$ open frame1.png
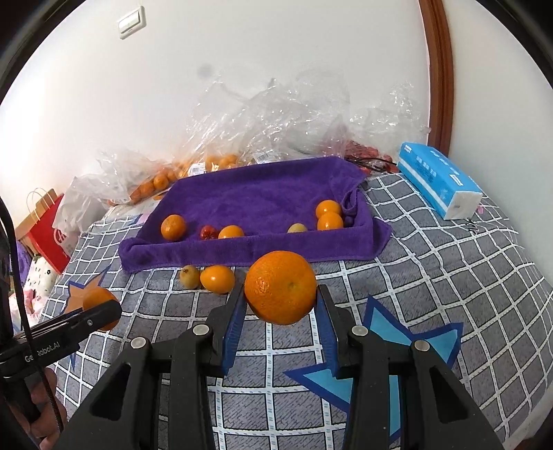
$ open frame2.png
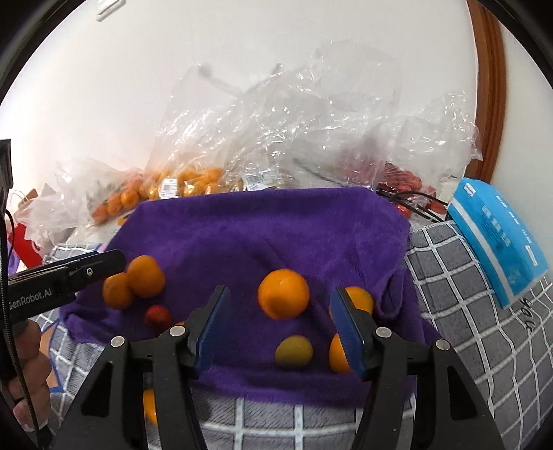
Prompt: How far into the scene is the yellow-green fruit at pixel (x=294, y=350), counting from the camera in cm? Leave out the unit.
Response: 12.7

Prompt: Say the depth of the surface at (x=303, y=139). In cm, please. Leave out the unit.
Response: 23.3

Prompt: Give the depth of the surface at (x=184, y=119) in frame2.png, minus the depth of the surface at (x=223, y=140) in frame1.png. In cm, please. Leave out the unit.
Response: -15.5

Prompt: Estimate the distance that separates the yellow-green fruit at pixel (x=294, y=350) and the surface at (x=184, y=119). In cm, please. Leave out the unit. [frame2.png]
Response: 34.4

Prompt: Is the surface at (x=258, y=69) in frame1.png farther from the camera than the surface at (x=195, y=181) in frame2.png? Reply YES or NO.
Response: YES

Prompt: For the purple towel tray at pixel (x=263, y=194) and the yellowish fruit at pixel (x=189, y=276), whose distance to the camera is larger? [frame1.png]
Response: purple towel tray

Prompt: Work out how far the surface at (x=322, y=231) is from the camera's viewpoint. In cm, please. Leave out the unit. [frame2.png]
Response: 23.8

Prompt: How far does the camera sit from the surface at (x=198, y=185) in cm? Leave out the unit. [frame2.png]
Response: 30.4

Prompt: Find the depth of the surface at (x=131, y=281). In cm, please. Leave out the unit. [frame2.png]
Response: 17.1

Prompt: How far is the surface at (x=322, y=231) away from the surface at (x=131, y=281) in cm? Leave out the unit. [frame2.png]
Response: 21.2

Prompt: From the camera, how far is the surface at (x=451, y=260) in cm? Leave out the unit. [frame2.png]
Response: 17.6

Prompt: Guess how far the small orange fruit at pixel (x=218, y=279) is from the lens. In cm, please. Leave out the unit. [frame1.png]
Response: 21.5

